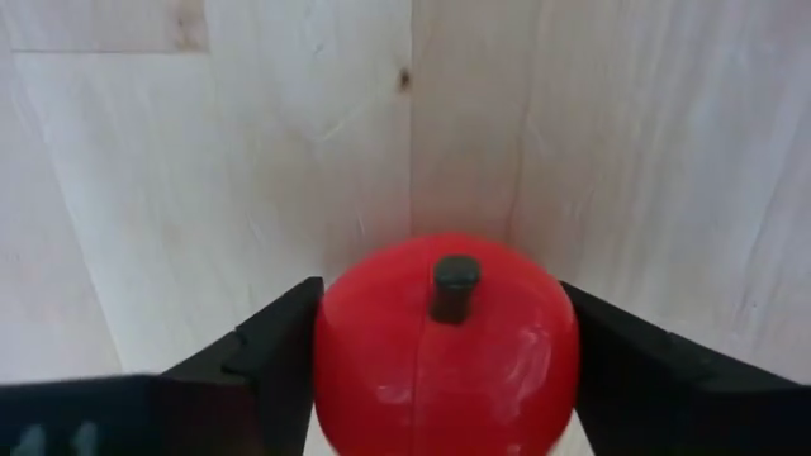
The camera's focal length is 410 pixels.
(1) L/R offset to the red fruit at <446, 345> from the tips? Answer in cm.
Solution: 0.3 centimeters left
